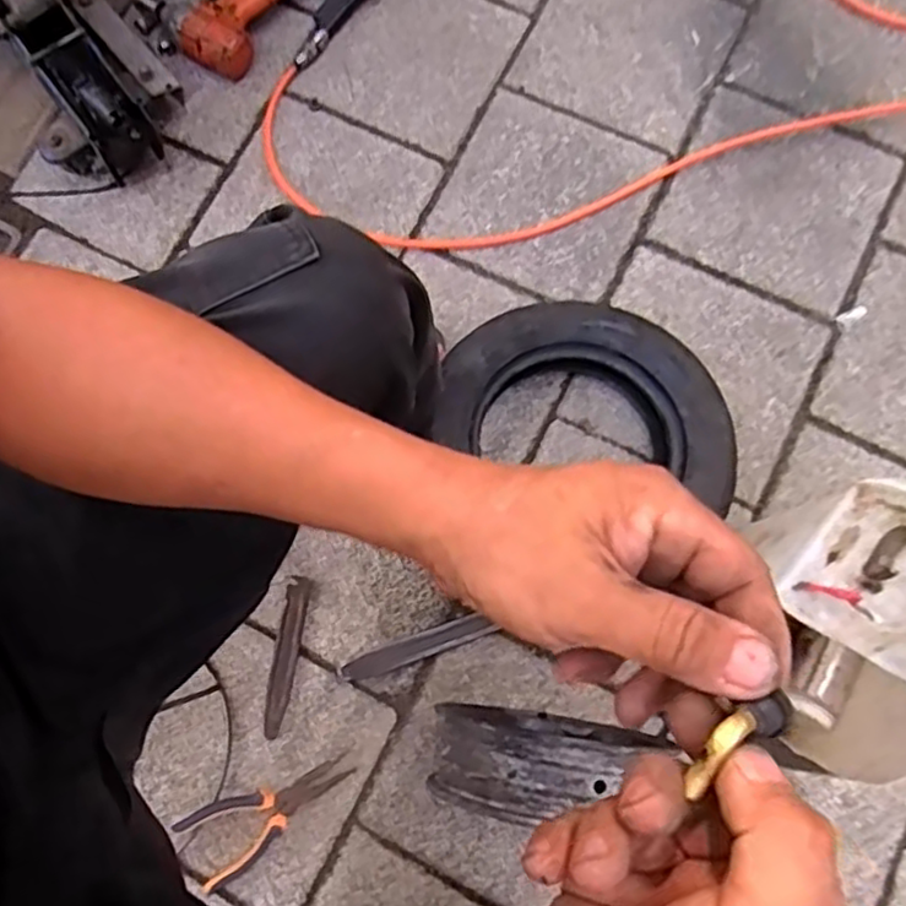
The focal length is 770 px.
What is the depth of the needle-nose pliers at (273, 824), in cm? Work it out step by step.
Edges: (201, 892), (347, 754)
Actual span parallel to the image plane ≈ 21.1 cm
Apparent span = √((347 - 201)² + (892 - 754)²) = 201 px
Depth = focal length · actual span / apparent span = 770 · 21.1 / 201 = 80.8 cm
